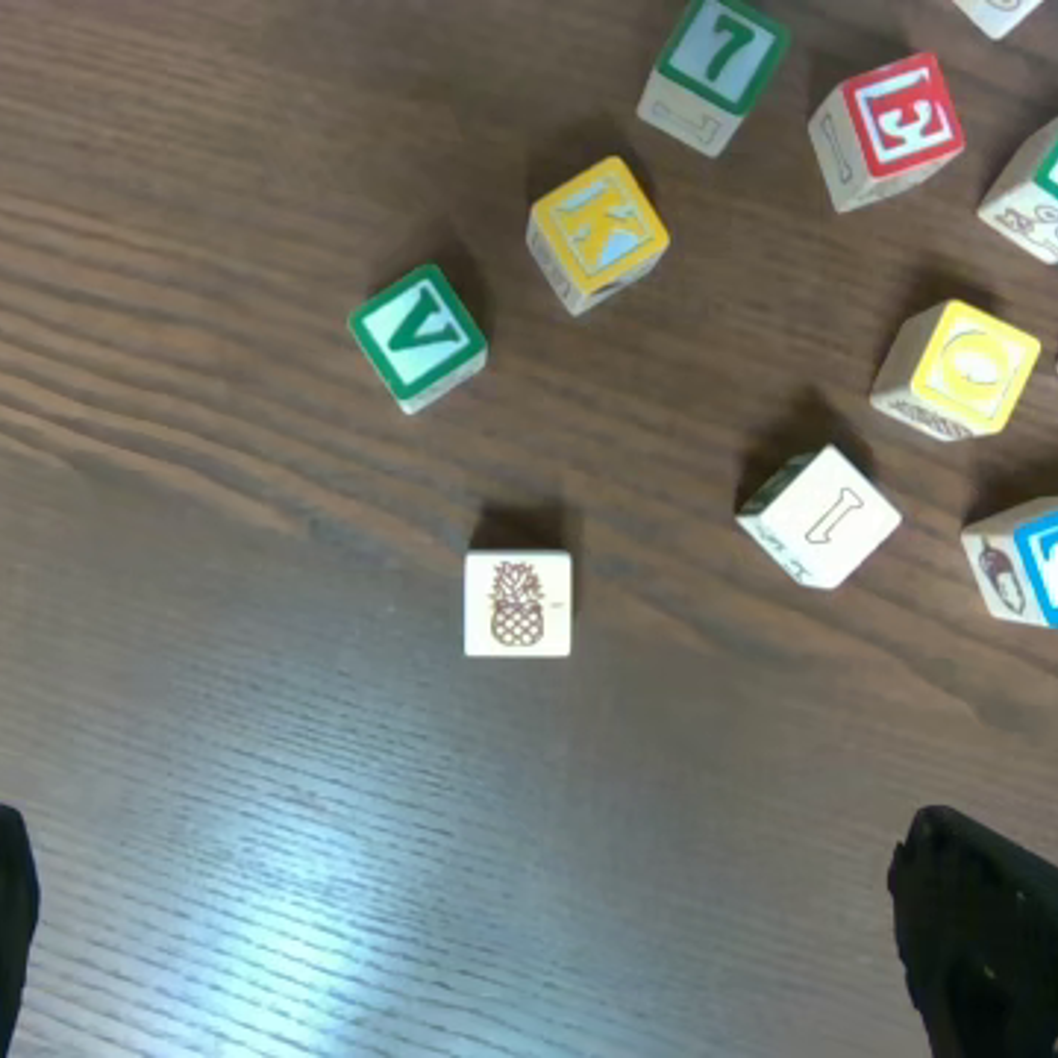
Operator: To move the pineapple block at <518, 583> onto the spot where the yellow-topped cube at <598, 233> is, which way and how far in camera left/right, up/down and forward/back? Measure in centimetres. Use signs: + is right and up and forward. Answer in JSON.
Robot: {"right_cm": 2.3, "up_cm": 10.0, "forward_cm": -0.1}
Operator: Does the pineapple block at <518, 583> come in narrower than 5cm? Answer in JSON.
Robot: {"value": true}
